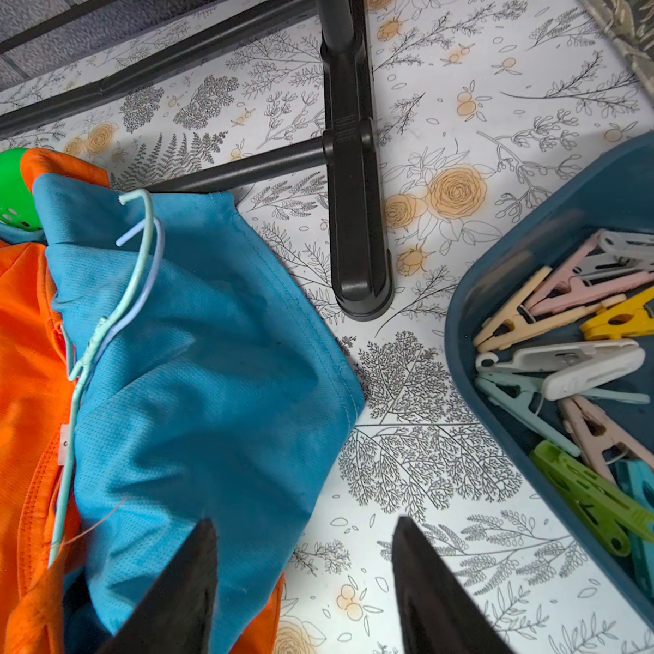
| lateral gap from the jaws to the beige-pink clothespin at 595,432 (inches) | right 6 |
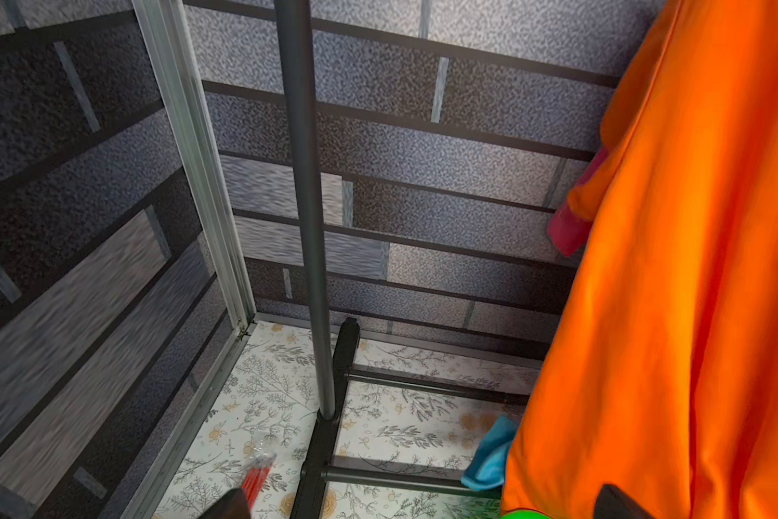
| lateral gap from the jaws to the orange shirt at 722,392 (inches) | right 9 |
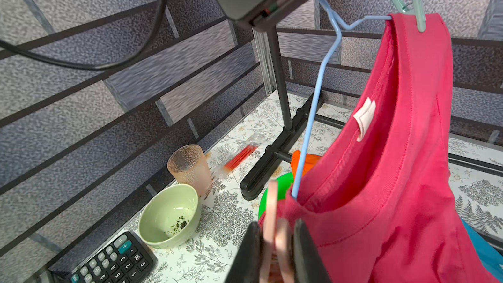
| lateral gap from the jaws to the mint green clothespin (inches) | right 6 |
